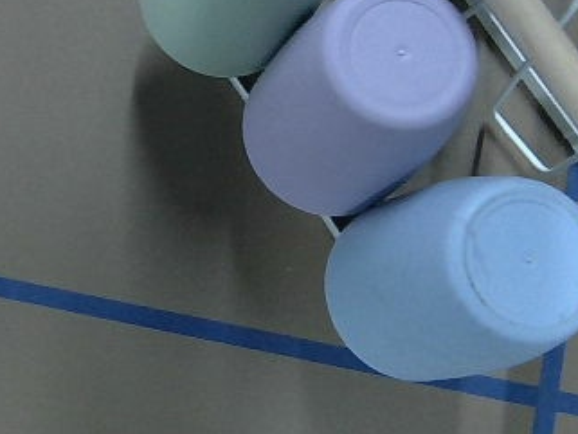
The spot at x=4, y=407 sits 40.7 centimetres from the camera.
The spot at x=243, y=161 sits 42.7 centimetres from the camera.
The spot at x=90, y=123 sits 42.4 centimetres from the camera.
The spot at x=49, y=188 sits 41.9 centimetres from the camera.
The spot at x=11, y=382 sits 40.8 centimetres from the camera.
The spot at x=209, y=431 sits 41.2 centimetres from the camera.
As the crow flies, the spot at x=90, y=123 to the spot at x=4, y=407 is 14.9 centimetres.
In this image, the depth of the spot at x=542, y=116 is roughly 43.8 centimetres.
